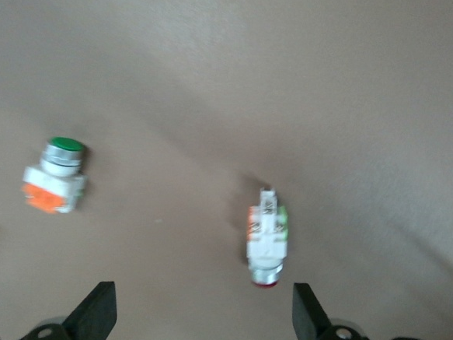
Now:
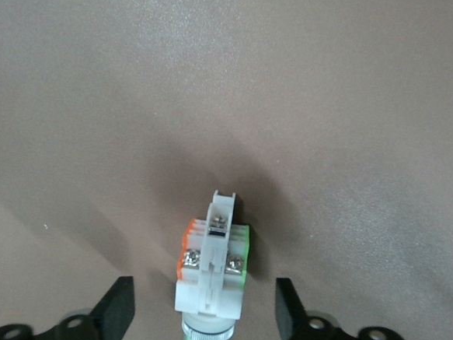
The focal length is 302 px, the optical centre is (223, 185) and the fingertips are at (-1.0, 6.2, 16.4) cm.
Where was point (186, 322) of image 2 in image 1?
[253, 264]
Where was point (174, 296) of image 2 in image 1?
[246, 249]
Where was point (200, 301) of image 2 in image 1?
[261, 251]
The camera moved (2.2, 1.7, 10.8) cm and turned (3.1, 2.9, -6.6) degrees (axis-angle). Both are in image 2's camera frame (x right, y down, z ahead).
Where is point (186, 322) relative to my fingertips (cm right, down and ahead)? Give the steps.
In image 1: (253, 264)
Lens distortion: small
With the camera's turn undone = (253, 264) rotated by (-3.1, -2.9, 6.6) degrees = (228, 284)
Disparity in x = 228 - 186 = 42 px
Pixels from centre = 228 - 223 = 5 px
Depth = (focal length × move right - pixels from centre × move ahead) / disparity = (302 × 2.2 - 5 × 10.8) / 42 = (664.4 - 54) / 42 = 610.4 / 42 = 14.5 cm
Right of the camera = (x - centre x) × depth / focal length = (186 - 223) × 14.5 / 302 = -1.8 cm
Down from the camera = (y - centre y) × depth / focal length = (322 - 185) × 14.5 / 302 = 6.6 cm
From the fingertips = (right, down, depth) - fingertips = (-1.8, 6.6, 14.5) - (-1.0, 6.2, 16.4) = (-0.8, 0.4, -1.9) cm
If I closed now, would that point be between the fingertips? yes
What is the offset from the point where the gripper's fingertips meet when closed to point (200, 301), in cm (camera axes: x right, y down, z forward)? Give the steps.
In image 1: (261, 251)
Lens distortion: small
With the camera's turn undone = (261, 251) rotated by (-3.1, -2.9, 6.6) degrees = (237, 271)
Disparity in x = 237 - 200 = 37 px
Pixels from centre = 237 - 223 = 14 px
Depth = (focal length × move right - pixels from centre × move ahead) / disparity = (302 × 2.2 - 14 × 10.8) / 37 = (664.4 - 151.2) / 37 = 513.2 / 37 = 13.9 cm
Right of the camera = (x - centre x) × depth / focal length = (200 - 223) × 13.9 / 302 = -1.1 cm
Down from the camera = (y - centre y) × depth / focal length = (301 - 185) × 13.9 / 302 = 5.3 cm
From the fingertips = (right, down, depth) - fingertips = (-1.1, 5.3, 13.9) - (-1.0, 6.2, 16.4) = (-0.1, -0.9, -2.5) cm
If I closed now, would that point be between the fingertips? maybe
